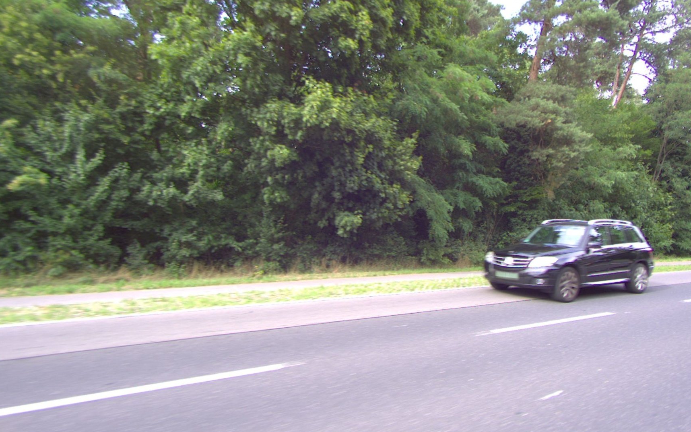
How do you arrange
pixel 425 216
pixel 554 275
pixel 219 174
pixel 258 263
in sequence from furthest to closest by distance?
pixel 425 216
pixel 258 263
pixel 219 174
pixel 554 275

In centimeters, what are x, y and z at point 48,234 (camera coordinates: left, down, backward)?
(836, 49, -1120)

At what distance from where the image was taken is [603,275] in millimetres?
8873

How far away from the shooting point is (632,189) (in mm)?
24120

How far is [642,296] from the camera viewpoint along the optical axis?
8579mm

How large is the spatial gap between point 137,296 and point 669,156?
37417 millimetres

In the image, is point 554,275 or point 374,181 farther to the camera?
point 374,181

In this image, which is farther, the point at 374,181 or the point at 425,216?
the point at 425,216

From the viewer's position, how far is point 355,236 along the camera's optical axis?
16033mm

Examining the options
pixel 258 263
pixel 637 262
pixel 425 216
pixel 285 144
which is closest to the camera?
pixel 637 262

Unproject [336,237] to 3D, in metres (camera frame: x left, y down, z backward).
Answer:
(0.34, 0.79, -15.06)

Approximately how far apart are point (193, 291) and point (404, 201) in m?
8.39

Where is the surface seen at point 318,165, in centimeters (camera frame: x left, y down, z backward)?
(91, -166, -1361)

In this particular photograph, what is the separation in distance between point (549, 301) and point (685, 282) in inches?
250

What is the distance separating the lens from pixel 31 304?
7093 mm

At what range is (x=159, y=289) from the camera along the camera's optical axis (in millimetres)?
9242

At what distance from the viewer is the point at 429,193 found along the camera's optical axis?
15.9 meters

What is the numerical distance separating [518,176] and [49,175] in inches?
771

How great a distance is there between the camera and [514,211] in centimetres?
2049

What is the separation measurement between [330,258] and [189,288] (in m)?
6.37

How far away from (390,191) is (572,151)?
382 inches

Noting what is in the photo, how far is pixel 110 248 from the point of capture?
1217 cm

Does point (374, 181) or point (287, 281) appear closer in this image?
point (287, 281)
